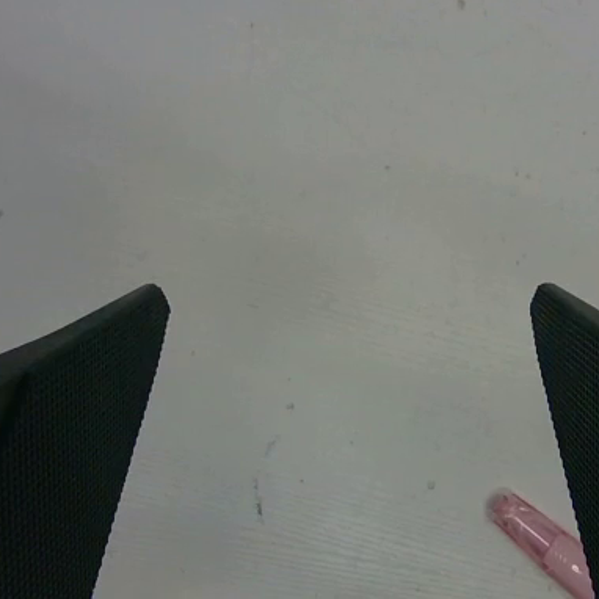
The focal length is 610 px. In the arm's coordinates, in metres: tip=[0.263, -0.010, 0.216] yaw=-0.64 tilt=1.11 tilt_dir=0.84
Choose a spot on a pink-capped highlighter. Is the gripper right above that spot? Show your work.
Pink-capped highlighter: pixel (555, 551)
Spot straight below the gripper: (286, 364)
Gap right in the image ≈ 0.154 m
Gap up in the image ≈ -0.103 m
Image right, in the arm's axes = (cos(yaw), sin(yaw)) = (cos(-0.64), sin(-0.64)) = (0.802, -0.597)
Image up, in the arm's axes = (-sin(yaw), cos(yaw)) = (0.597, 0.802)
Move = gap right × image right + gap up × image up = 0.154 × (0.802, -0.597) + (-0.103) × (0.597, 0.802) = (0.062, -0.175) m
Goal = tip + move = (0.263, -0.010) + (0.062, -0.175) = (0.325, -0.185) m
Length of the move = √(0.062² + (-0.175)²) = 0.186 m
Lined up (within 0.02 m)? 0.186 ≥ 0.02, so no
